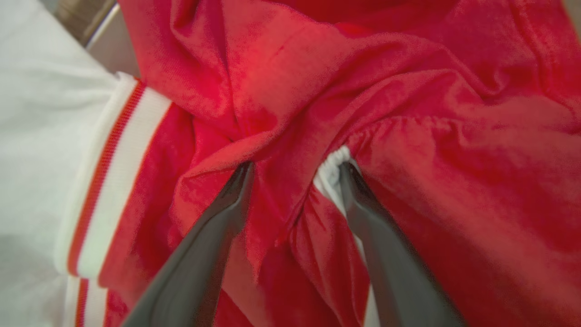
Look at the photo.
- Depth estimate for pixel (416,313), please. Tell me briefly.
- Roughly 52 mm from the viewpoint.
